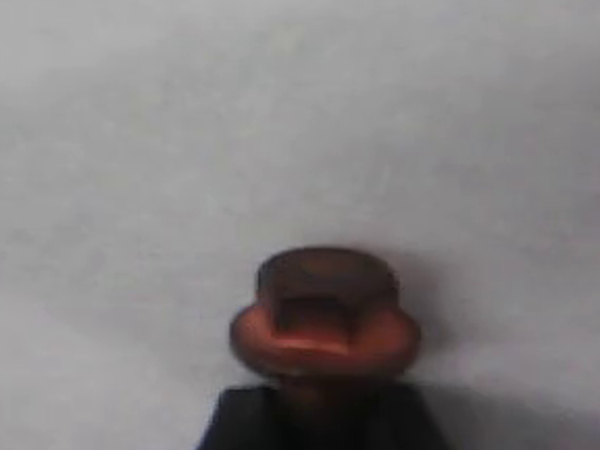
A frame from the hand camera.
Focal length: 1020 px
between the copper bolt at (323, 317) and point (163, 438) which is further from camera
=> I think point (163, 438).
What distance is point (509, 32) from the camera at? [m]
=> 0.106 m from the camera.
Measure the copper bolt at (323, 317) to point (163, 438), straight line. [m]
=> They're about 0.033 m apart.
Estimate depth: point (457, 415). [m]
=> It's about 0.117 m away.
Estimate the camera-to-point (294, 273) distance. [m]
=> Around 0.105 m.
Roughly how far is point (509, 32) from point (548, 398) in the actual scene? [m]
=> I get 0.041 m.
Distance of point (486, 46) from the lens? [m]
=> I'd say 0.107 m.
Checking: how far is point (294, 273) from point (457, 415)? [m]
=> It's about 0.027 m.
